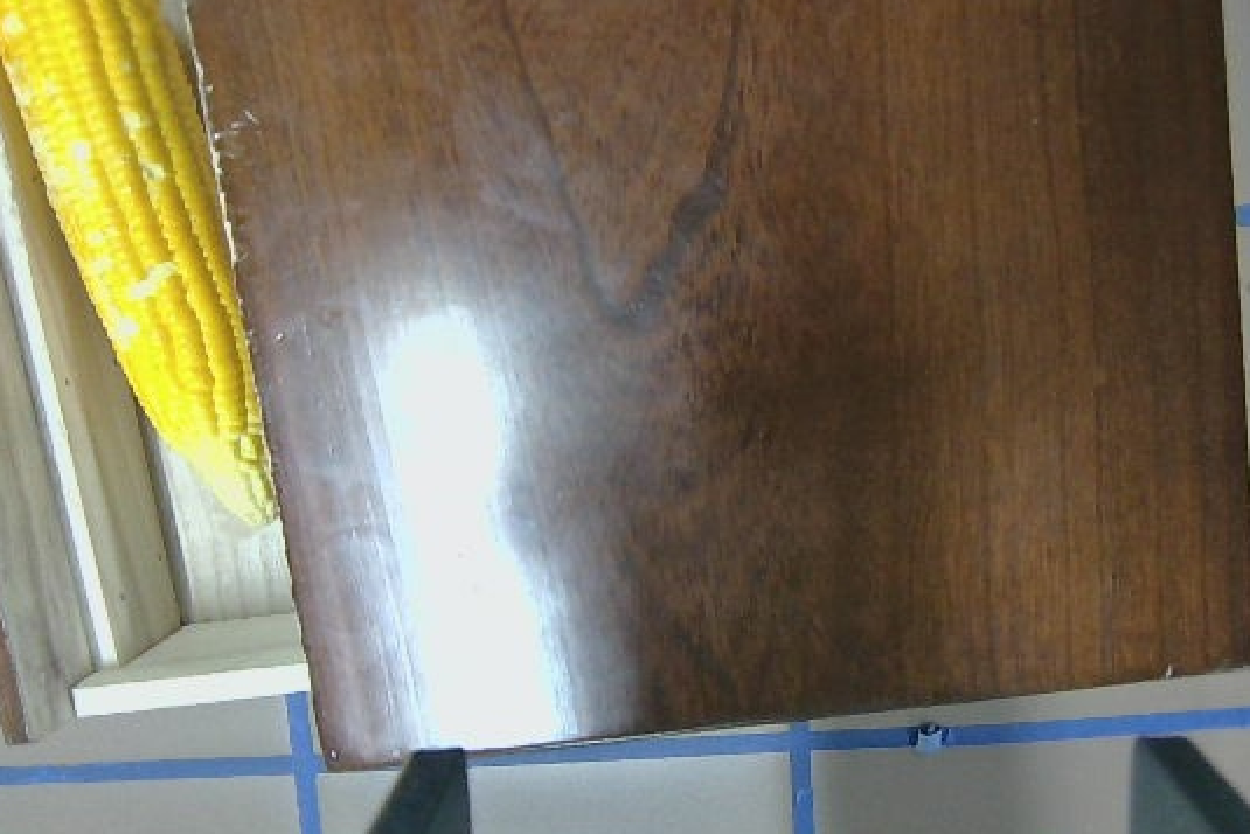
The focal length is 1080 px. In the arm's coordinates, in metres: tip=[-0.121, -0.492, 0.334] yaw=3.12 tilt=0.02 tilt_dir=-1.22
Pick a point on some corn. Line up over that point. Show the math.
Corn: pixel (85, 45)
Spot straight below the gripper: (761, 548)
Offset right in the picture ≈ -0.191 m
Offset up in the picture ≈ 0.142 m
Picture right, in the arm's axes = (cos(yaw), sin(yaw)) = (cos(3.12), sin(3.12)) = (-1.000, 0.022)
Picture up, in the arm's axes = (-sin(yaw), cos(yaw)) = (-0.022, -1.000)
Move = offset right * picture right + offset up * picture up = -0.191 * (-1.000, 0.022) + 0.142 * (-0.022, -1.000) = (0.188, -0.146) m
Goal = tip + move = (-0.121, -0.492) + (0.188, -0.146) = (0.067, -0.638) m
Length of the move = sqrt(0.188^2 + (-0.146)^2) = 0.238 m
Lined up before moving (within 0.02 m)? 0.238 >= 0.02, so no
